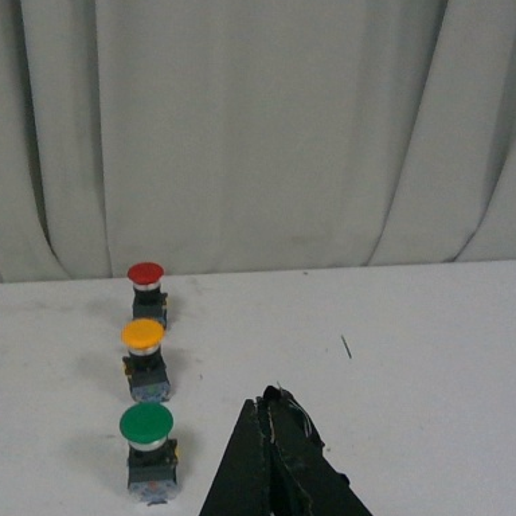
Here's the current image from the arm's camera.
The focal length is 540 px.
Does the green button at pixel column 147, row 423 come in narrower than 2 centimetres?
A: Yes
B: No
B: No
camera fixed. does the yellow button at pixel column 144, row 333 move left or right to get centred horizontally?
A: right
B: left
A: right
Vertically in the frame, which direction is the green button at pixel column 147, row 423 from the red-capped button at pixel column 147, row 273: down or up?
A: up
B: down
B: down
If someone dragged the red-capped button at pixel column 147, row 273 to the green button at pixel column 147, row 423, would that drag bring the object closer to the camera or farther from it?
A: farther
B: closer
B: closer
What should the robot do to move the green button at pixel column 147, row 423 to where the yellow button at pixel column 144, row 333 is? Give the distances along the camera's left/right, up/down and forward/back.
A: left 1.0 centimetres, up 5.8 centimetres, forward 8.6 centimetres
B: left 1.0 centimetres, down 5.8 centimetres, forward 8.6 centimetres
A: left 1.0 centimetres, up 5.8 centimetres, forward 8.6 centimetres
Give the horizontal direction the red-capped button at pixel column 147, row 273 has to move in to be centred in the image.
A: right
B: left
A: right
